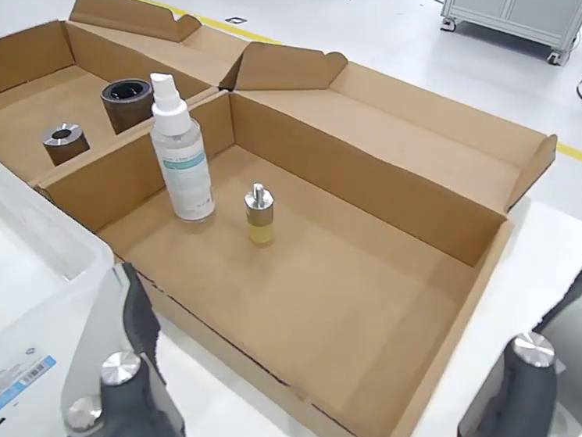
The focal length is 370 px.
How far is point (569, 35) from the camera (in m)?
2.488
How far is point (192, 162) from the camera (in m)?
0.323
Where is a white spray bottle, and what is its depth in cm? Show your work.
Position in the image: (177, 137)
Endpoints: (156, 153), (202, 139)
Span in the image = √((202 - 156)² + (153 - 139)²) = 48 px
Real span ≈ 3.9 cm
Distance = focal length · real span / span in the image = 370 · 3.9 / 48 = 30.1 cm
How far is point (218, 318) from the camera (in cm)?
30.4
